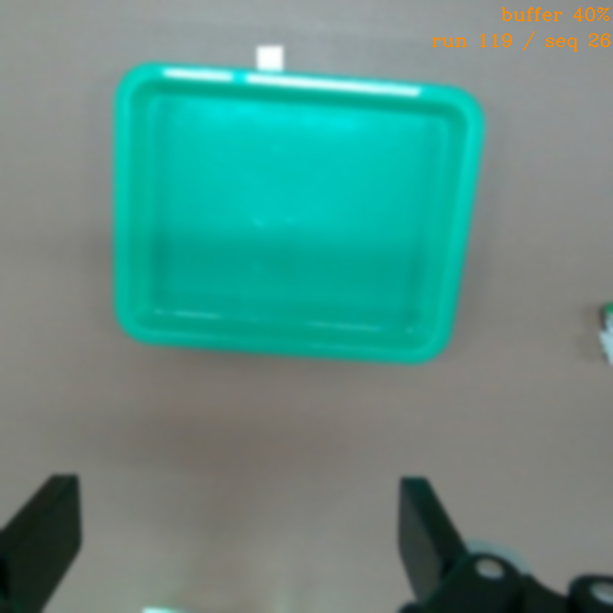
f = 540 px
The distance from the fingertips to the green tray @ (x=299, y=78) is 0.40 m.
